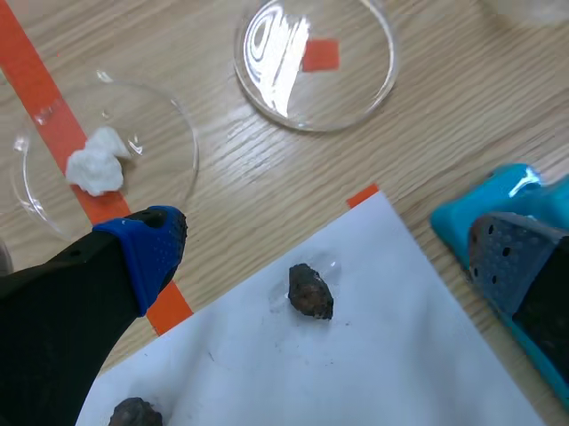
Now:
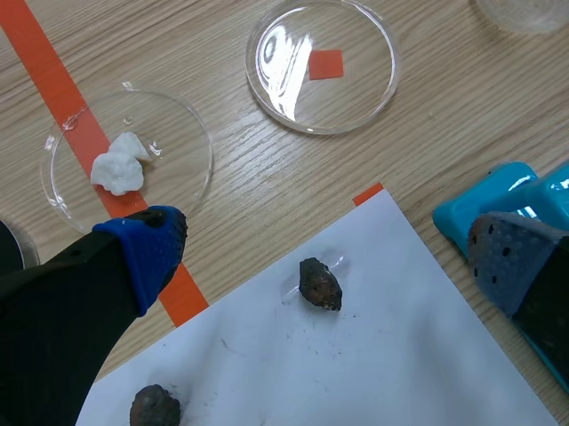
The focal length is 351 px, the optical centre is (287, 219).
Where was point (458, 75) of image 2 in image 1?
[460, 69]
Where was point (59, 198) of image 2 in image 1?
[32, 198]
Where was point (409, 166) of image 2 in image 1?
[406, 166]
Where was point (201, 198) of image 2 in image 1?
[185, 199]
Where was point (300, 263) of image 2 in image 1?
[290, 269]
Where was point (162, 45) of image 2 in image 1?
[143, 32]
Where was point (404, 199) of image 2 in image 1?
[400, 201]
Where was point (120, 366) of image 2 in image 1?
[99, 377]
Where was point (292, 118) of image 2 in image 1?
[284, 113]
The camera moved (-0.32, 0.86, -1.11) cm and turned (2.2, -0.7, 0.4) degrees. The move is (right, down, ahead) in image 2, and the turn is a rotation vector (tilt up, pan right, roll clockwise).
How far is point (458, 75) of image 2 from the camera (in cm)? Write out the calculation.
Match in image 1: (460, 69)
Lens distortion: small
With the camera's turn undone = (460, 69) rotated by (-2.2, 0.7, -0.4) degrees = (462, 83)
Parallax in y = 83 - 75 = 8 px, too small to triangulate
Estimated depth ≈ 21.5 cm
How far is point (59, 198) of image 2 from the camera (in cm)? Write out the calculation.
Match in image 1: (32, 198)
Lens distortion: small
With the camera's turn undone = (32, 198) rotated by (-2.2, 0.7, -0.4) degrees = (39, 213)
Parallax in x = 39 - 59 = -20 px
Pixels from centre = 39 - 287 = -248 px
Depth = (focal length × move right - pixels from centre × move ahead) / parallax = (351 × (-0.32) - (-248) × (-1.11)) / (-20) = (-112.32 - 275.28) / (-20) = -387.6 / (-20) = 19.4 cm
